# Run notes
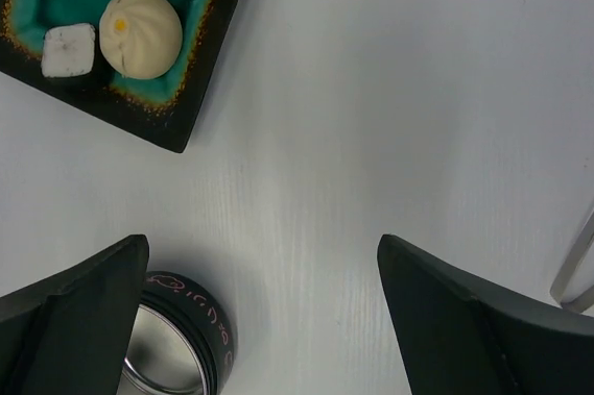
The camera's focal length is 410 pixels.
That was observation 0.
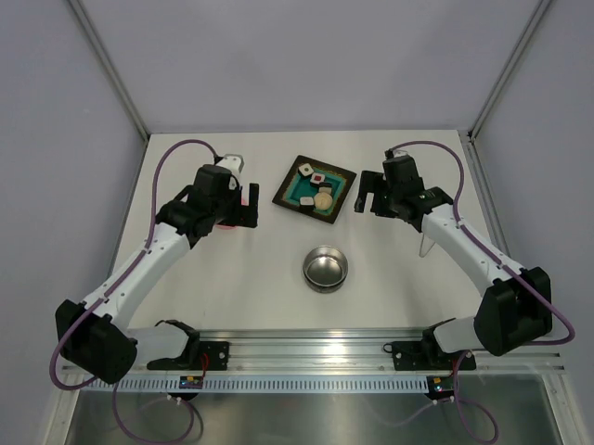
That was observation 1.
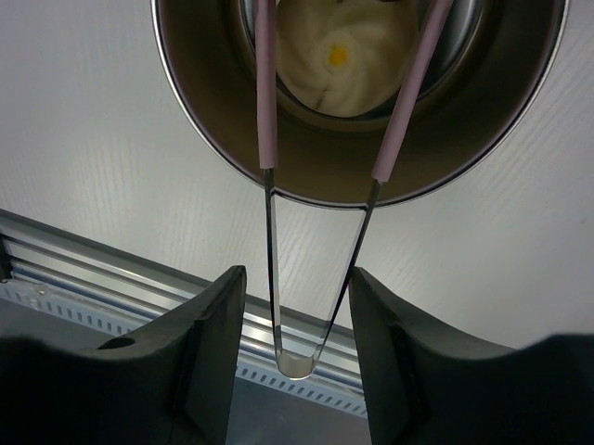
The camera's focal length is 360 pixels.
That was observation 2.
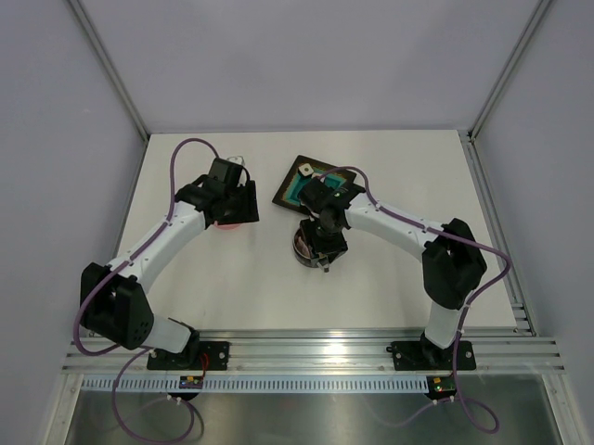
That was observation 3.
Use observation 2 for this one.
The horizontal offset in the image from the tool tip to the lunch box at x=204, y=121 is 3.4 centimetres left.
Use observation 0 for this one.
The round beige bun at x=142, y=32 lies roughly 18.3 centimetres from the fingertips.
